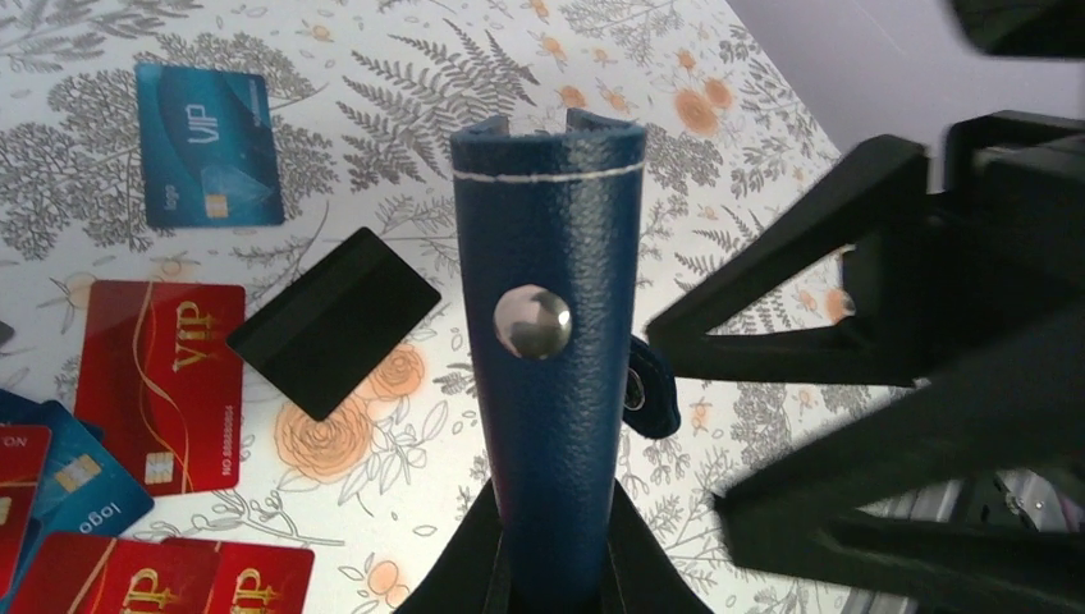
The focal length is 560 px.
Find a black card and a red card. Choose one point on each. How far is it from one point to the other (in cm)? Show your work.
Black card: at (334, 320), depth ~ 25.4 cm
Red card: at (165, 384), depth ~ 21.6 cm
Difference in the image plane ~ 5.8 cm
Depth difference = 25.4 - 21.6 = 3.8 cm
Distance = sqrt(difference in the image plane**2 + depth difference**2) = sqrt(5.8**2 + 3.8**2) = 6.9 cm
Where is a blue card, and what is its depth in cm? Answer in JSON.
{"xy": [209, 143], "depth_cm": 25.6}
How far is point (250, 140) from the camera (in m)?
0.265
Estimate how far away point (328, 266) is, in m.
0.261
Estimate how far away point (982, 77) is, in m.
0.470
